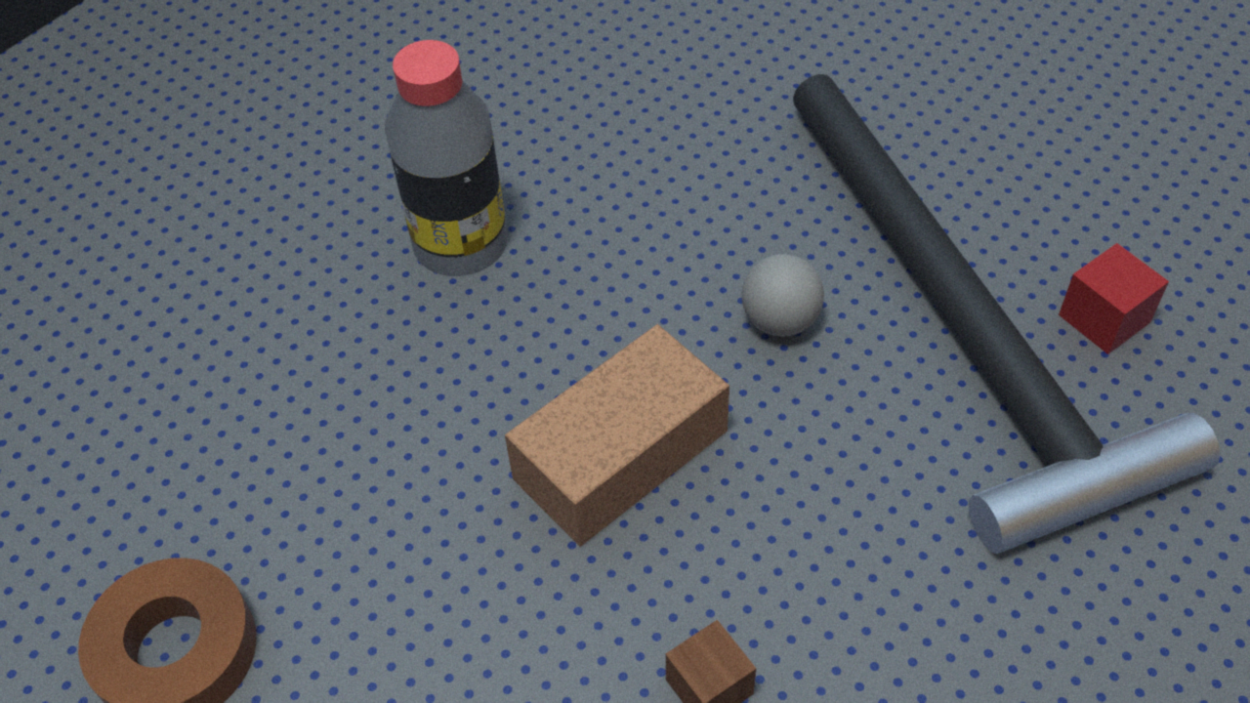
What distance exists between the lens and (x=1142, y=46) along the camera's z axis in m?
0.788

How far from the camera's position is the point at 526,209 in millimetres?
726

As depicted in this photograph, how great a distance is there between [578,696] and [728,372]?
17.8 centimetres

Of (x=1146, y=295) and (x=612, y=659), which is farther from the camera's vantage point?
(x=1146, y=295)

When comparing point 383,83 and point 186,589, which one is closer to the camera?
point 186,589

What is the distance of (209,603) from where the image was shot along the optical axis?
0.569 m

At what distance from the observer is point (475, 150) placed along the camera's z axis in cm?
63.9

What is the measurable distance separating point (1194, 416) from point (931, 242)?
147 millimetres

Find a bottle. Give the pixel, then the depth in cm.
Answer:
(444, 163), 63.4 cm

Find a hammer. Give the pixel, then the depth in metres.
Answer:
(1005, 358), 0.627 metres

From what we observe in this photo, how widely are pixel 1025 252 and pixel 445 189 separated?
297 millimetres

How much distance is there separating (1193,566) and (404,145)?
399mm

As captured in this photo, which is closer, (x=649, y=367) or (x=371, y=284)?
(x=649, y=367)

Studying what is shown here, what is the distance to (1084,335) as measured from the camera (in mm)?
663

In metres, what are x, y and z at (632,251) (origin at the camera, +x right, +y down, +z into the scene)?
(0.004, -0.052, 0.705)

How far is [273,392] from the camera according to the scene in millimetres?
658

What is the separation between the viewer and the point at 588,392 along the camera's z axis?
0.605 metres

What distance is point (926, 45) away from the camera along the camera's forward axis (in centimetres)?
79.4

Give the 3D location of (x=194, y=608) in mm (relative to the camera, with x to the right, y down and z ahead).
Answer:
(-182, 109, 574)
